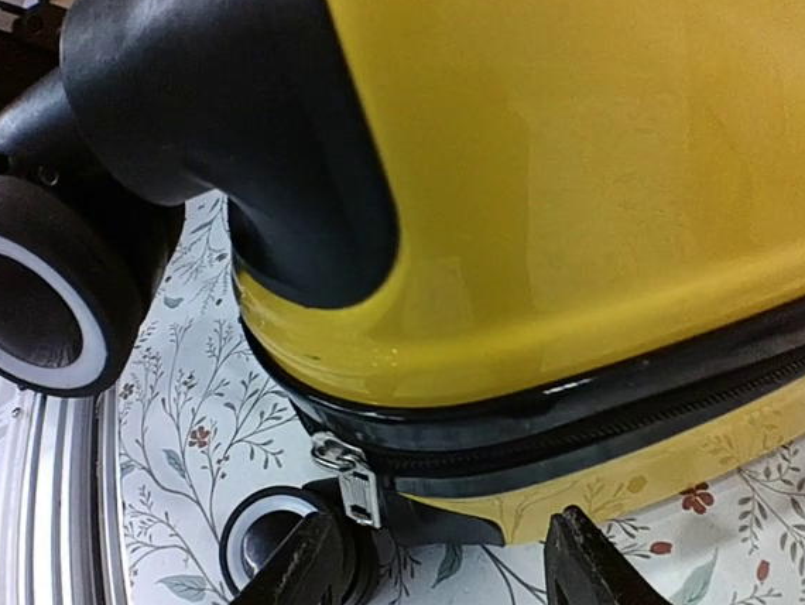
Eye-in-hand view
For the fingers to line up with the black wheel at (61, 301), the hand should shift 2.9 in left.
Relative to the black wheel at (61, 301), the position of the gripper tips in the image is lower.
